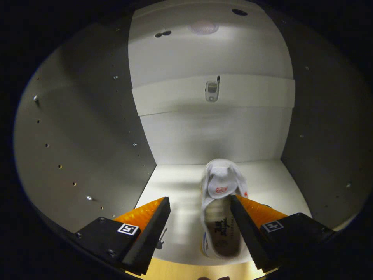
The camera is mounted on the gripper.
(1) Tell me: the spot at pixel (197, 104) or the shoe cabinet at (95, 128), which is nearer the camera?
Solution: It looks like the shoe cabinet at (95, 128) is nearer.
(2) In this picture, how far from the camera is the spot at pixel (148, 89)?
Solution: About 24.0 centimeters.
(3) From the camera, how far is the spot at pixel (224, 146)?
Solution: Close to 28.7 centimeters.
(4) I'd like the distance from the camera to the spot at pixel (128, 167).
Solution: Its depth is about 22.6 centimeters.
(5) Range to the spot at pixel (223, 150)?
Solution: Approximately 29.4 centimeters.
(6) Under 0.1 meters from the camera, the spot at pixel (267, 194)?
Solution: no
